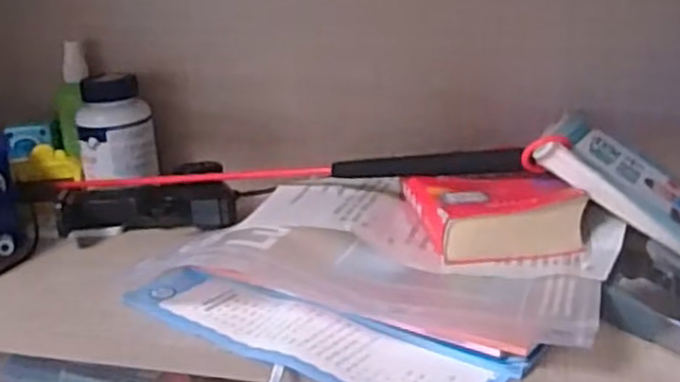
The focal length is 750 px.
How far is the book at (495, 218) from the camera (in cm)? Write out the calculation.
Opposite edges: (411, 209), (587, 202)
True size ≈ 12.3 cm
Size in pixels = √((587 - 411)² + (209 - 202)²) = 176 px
Distance = focal length × true size / size in pixels = 750 × 12.3 / 176 = 52.4 cm
